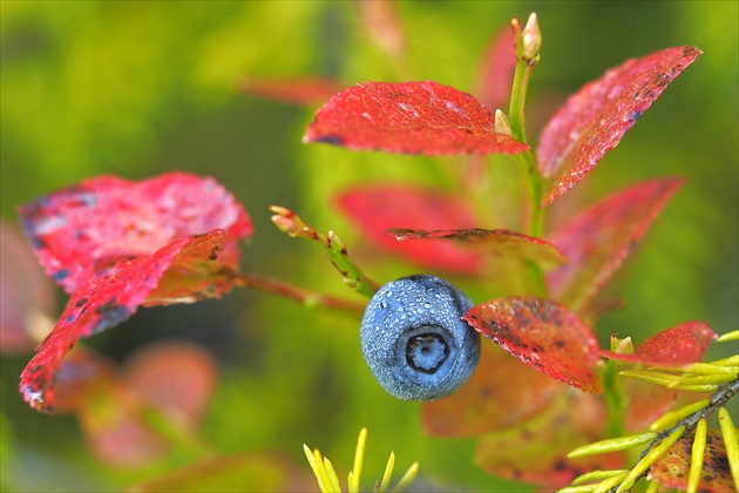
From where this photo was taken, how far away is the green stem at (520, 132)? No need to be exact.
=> 8 centimeters
